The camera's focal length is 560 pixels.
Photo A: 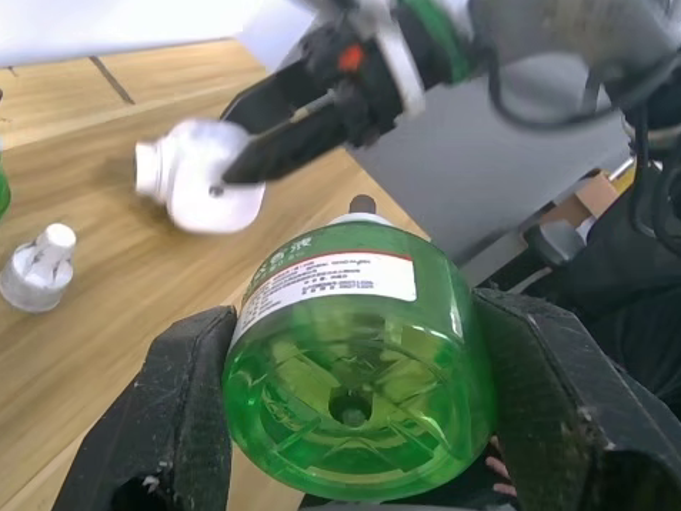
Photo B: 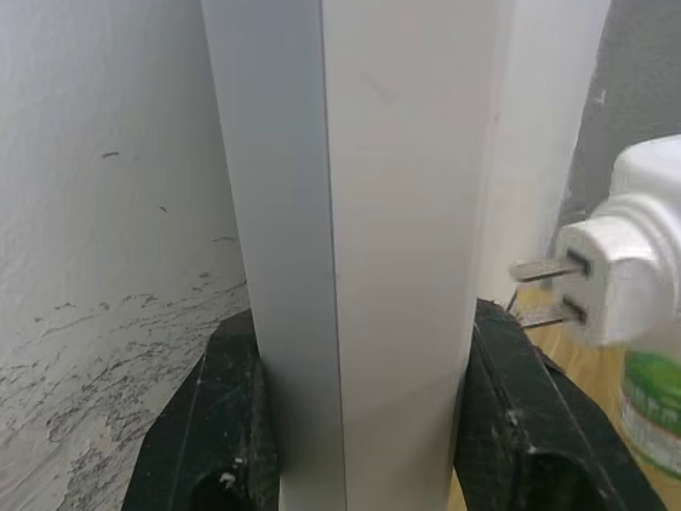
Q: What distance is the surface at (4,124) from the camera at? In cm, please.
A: 8.5 centimetres.
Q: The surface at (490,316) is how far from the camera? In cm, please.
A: 8.1 centimetres.
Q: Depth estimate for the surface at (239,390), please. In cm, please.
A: 6.8 centimetres.
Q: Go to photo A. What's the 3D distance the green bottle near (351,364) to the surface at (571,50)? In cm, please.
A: 24.5 centimetres.
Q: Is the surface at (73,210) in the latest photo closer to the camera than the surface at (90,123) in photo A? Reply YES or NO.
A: YES.
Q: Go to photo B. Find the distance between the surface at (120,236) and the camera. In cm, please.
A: 11.0 centimetres.
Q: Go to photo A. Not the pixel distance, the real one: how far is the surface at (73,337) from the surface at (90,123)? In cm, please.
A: 15.3 centimetres.
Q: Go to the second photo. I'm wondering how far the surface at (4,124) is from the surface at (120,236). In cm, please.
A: 3.0 centimetres.
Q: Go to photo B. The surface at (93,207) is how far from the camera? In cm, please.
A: 10.3 centimetres.
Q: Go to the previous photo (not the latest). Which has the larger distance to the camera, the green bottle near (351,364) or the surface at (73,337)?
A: The surface at (73,337).
